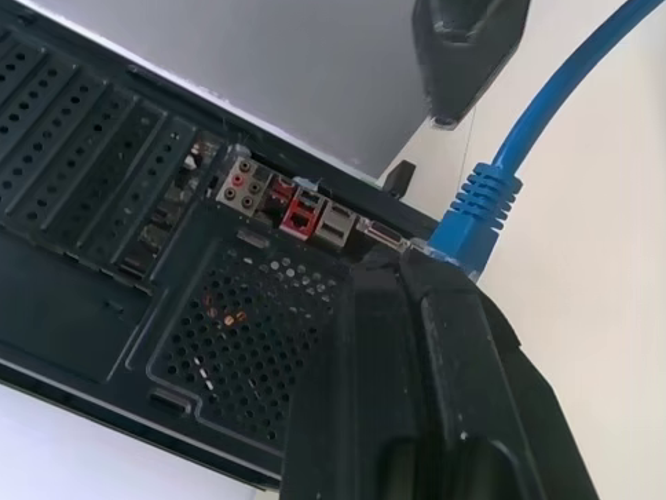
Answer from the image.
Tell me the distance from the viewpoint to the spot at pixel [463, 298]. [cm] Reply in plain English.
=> Its depth is about 7.2 centimeters.
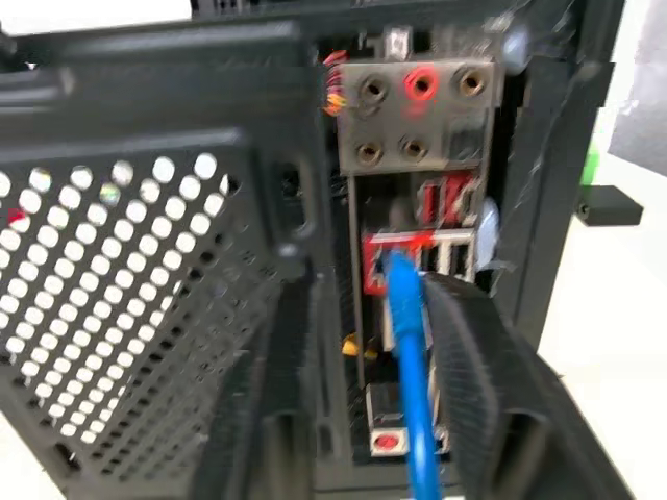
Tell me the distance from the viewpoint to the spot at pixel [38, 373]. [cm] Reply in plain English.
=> Its depth is about 14.1 centimeters.
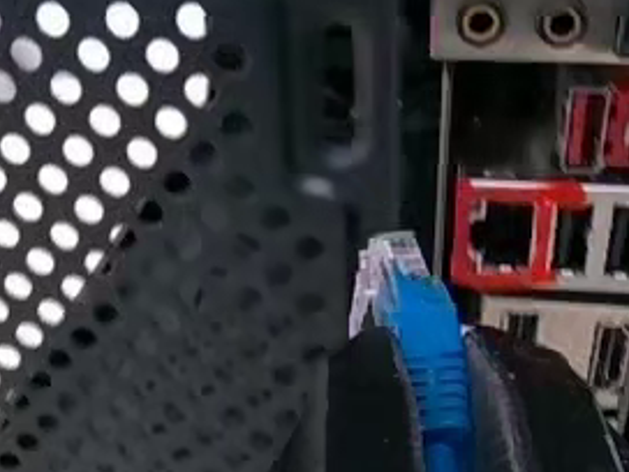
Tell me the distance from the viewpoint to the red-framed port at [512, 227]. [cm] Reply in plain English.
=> Its depth is about 14.8 centimeters.
